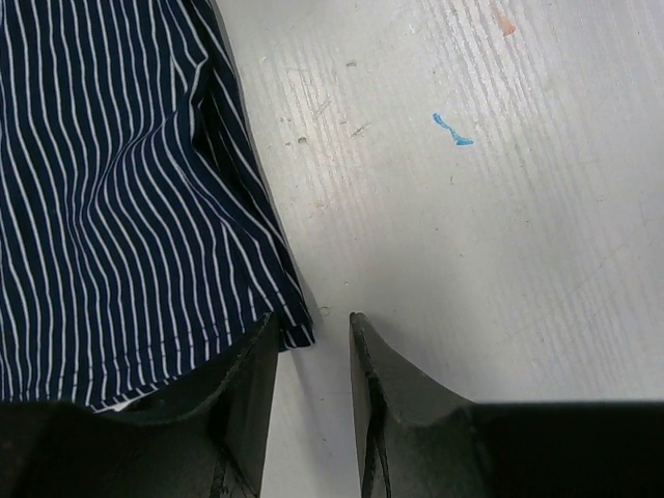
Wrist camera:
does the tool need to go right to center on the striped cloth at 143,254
No.
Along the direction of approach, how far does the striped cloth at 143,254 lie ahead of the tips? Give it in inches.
1.2in.
